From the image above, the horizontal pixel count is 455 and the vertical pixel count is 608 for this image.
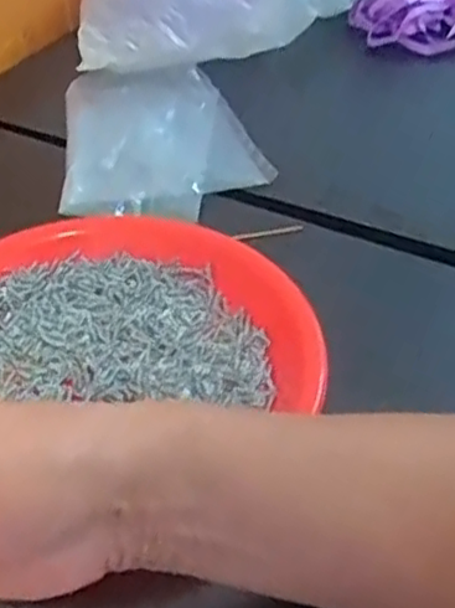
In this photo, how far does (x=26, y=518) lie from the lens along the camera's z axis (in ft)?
0.745

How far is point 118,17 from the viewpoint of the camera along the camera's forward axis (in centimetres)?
64.5

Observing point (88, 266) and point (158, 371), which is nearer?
point (158, 371)

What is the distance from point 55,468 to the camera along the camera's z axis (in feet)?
0.769

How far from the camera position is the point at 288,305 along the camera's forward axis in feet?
1.462

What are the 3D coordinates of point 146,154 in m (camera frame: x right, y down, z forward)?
(-0.060, -0.112, 0.589)

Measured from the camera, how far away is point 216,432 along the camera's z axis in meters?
0.277

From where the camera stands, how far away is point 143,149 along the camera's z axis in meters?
0.593

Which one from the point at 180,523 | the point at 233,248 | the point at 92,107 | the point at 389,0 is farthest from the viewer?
the point at 389,0

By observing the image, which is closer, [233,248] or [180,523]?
[180,523]

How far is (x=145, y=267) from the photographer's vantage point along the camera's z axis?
0.486m

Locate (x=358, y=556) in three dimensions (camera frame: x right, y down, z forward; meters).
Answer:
(0.045, 0.087, 0.285)

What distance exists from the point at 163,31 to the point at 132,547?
489mm

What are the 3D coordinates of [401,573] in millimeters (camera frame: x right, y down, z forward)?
(61, 95, 292)

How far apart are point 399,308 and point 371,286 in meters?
0.024

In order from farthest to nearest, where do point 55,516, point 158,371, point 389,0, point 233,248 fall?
1. point 389,0
2. point 233,248
3. point 158,371
4. point 55,516

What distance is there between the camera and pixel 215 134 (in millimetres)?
606

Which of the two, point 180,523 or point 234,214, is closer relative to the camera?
point 180,523

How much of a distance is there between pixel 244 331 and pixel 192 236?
0.076 m

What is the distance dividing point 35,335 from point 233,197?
0.188 m

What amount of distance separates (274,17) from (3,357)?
41.5 centimetres

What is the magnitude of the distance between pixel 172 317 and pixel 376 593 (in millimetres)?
205

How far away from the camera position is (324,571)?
0.287 meters
